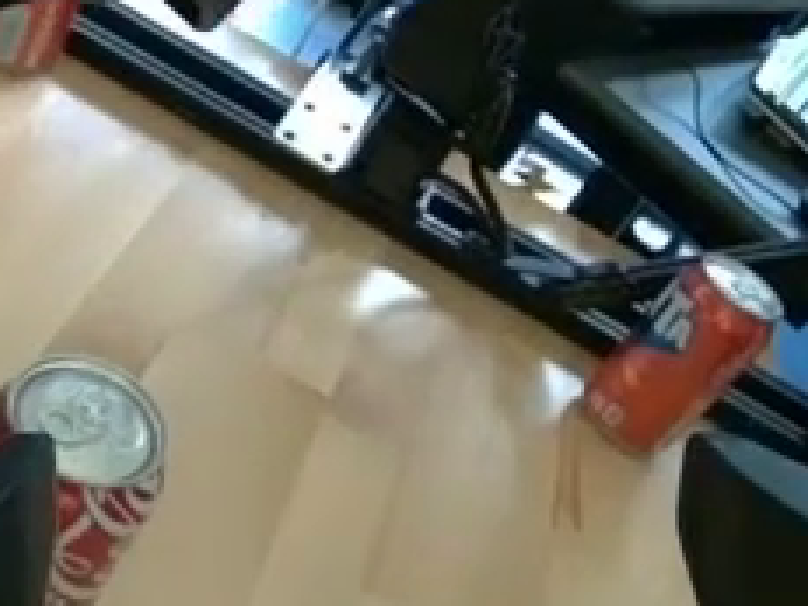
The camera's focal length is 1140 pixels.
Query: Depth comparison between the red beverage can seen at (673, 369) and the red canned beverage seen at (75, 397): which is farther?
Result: the red beverage can
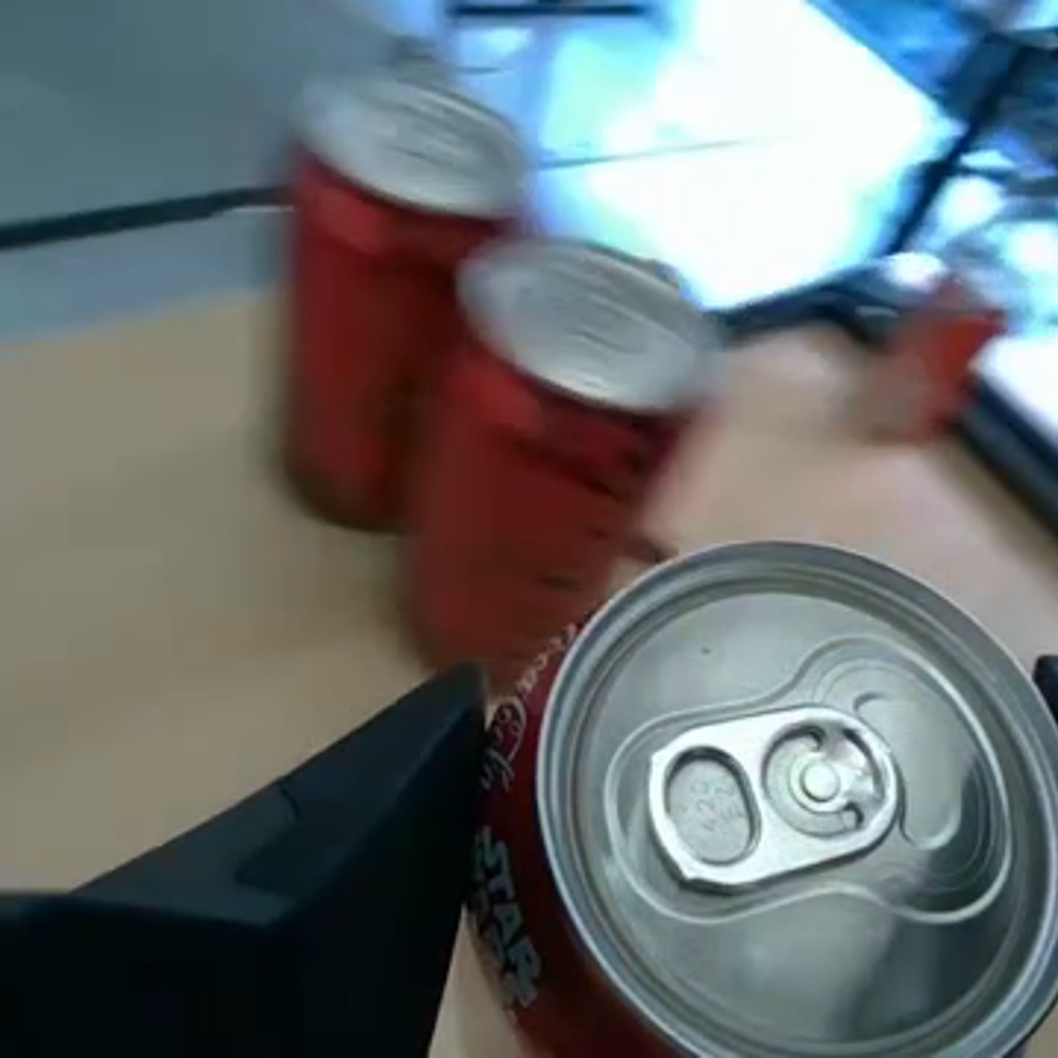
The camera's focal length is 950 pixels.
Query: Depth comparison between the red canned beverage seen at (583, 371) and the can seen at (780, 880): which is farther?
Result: the red canned beverage
